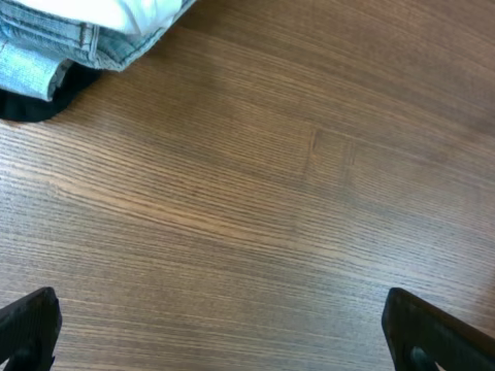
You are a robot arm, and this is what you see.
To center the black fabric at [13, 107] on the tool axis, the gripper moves 12 cm to the left and 3 cm up.
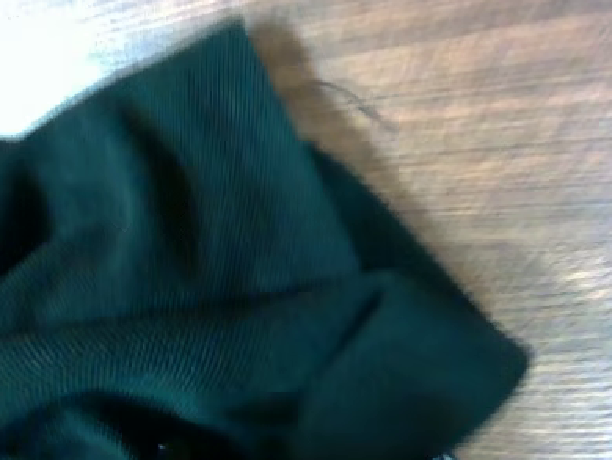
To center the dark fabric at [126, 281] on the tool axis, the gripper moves 3 cm to the left and 3 cm up.
